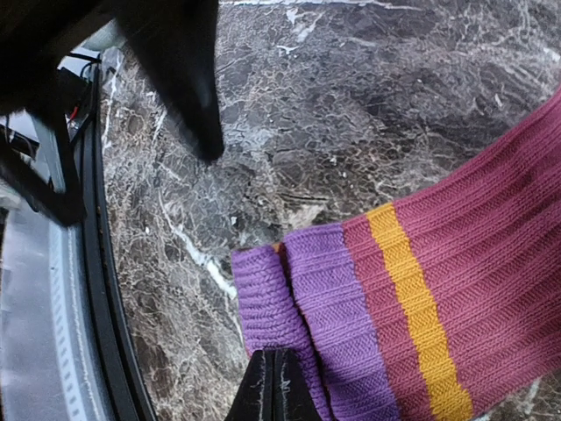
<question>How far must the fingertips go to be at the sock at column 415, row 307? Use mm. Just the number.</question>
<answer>50</answer>
